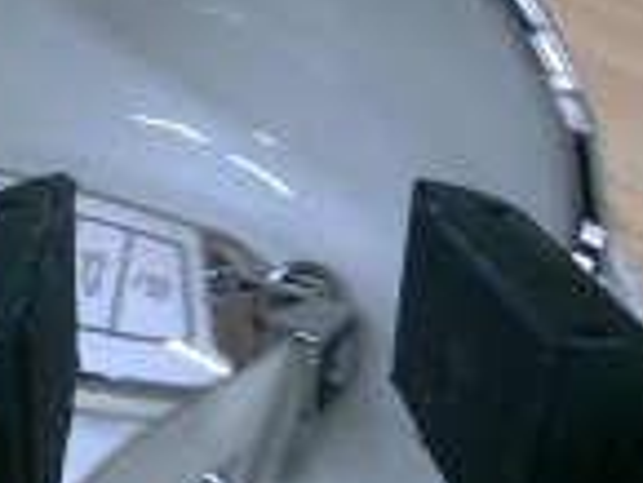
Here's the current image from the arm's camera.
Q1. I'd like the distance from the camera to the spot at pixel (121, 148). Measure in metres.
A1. 0.170 m.

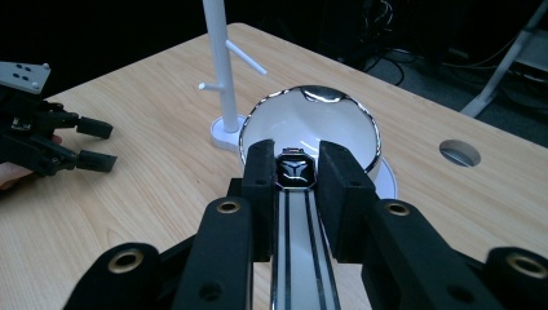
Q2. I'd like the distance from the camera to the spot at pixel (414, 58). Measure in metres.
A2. 1.763 m.

